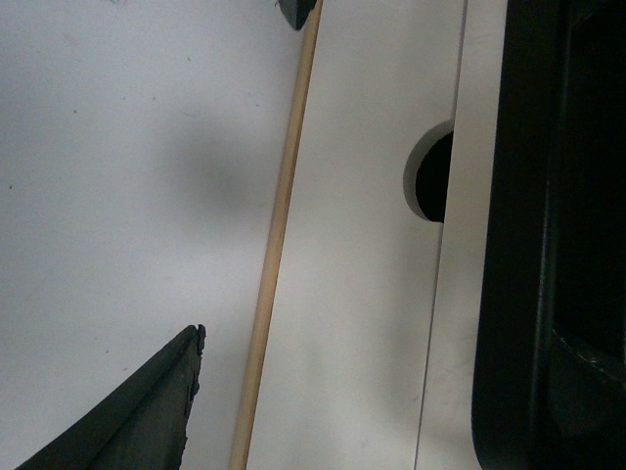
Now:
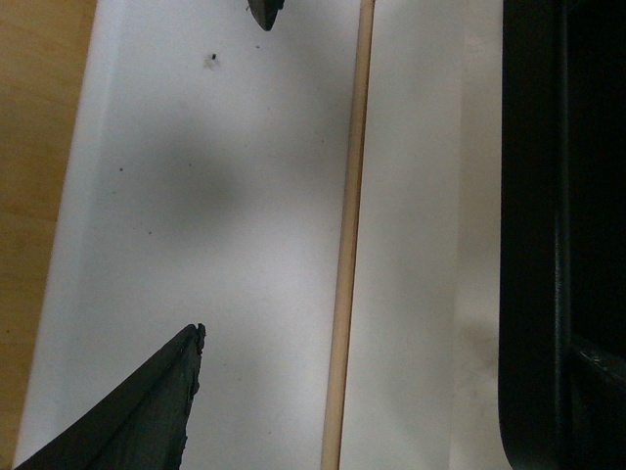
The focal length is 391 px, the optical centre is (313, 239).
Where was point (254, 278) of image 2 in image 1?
[140, 268]
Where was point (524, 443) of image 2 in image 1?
on the gripper
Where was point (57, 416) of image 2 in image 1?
out of view
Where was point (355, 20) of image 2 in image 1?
out of view
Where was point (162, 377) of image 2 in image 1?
on the gripper
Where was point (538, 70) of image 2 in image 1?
on the gripper
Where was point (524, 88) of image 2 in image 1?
on the gripper
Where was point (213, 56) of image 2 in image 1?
out of view
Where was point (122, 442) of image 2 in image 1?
on the gripper
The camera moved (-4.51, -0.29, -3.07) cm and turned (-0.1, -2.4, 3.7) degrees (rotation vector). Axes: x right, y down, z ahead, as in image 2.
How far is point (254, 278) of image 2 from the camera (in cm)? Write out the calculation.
Same point in image 1: (140, 268)
Lens distortion: small
With the camera's turn undone = (140, 268) rotated by (0.1, 2.4, -3.7) degrees = (161, 277)
Shift in x = 161 - 254 = -93 px
Pixels from centre = 161 - 313 = -152 px
Depth = (focal length * move right - pixels from centre * move ahead) / shift = (391 * (-4.51) - (-152) * (-3.07)) / (-93) = (-1763.41 - 466.64) / (-93) = -2230.05 / (-93) = 24.0 cm
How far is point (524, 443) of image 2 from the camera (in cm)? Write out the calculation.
Same point in image 1: it moves with the camera, so can't triangulate
Depth by eye ~ 8.3 cm
